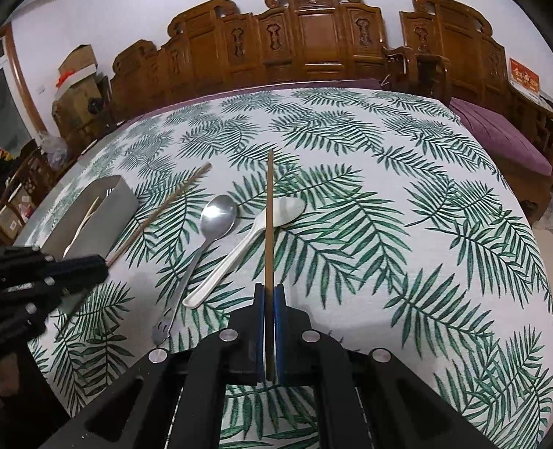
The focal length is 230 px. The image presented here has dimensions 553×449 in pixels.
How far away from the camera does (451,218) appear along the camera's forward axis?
0.619ft

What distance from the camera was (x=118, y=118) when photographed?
1.525 metres

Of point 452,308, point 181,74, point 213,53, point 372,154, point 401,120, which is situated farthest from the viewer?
point 181,74

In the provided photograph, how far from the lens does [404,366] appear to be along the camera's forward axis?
57 millimetres

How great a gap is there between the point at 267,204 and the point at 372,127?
0.283m

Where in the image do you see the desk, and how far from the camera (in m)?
[435,216], 0.194 m

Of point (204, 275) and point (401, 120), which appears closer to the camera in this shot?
point (204, 275)

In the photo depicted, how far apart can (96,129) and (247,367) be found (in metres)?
2.151

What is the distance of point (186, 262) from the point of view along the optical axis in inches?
8.26

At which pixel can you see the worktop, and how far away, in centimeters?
[417,194], 21.9 centimeters

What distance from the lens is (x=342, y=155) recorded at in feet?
0.946

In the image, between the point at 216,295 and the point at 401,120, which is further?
the point at 401,120

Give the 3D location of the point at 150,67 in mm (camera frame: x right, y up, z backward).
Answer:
(-920, 1192, -1190)

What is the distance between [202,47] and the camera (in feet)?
3.437

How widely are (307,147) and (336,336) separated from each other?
0.258 meters

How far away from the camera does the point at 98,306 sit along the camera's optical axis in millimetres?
186

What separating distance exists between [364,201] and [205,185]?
0.201 m

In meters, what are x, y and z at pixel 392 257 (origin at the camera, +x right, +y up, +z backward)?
(0.100, -0.028, -0.176)

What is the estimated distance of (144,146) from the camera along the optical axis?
1.594 feet
